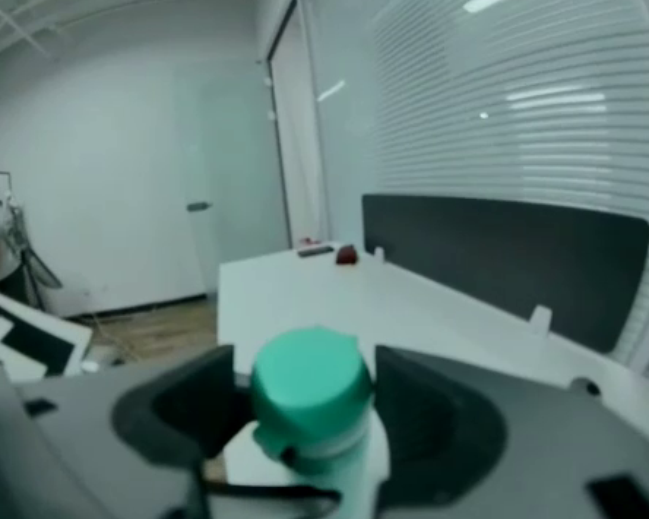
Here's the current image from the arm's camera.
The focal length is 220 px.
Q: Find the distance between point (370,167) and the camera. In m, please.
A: Approximately 0.814 metres.
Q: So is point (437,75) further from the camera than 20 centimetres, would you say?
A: yes
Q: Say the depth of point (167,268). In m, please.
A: That's 1.935 metres.
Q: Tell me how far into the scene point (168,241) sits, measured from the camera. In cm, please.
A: The camera is 188.2 centimetres from point (168,241).
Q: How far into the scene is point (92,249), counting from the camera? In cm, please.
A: I'd say 153.6 centimetres.
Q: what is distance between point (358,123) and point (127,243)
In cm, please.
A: Just about 233.1 centimetres.
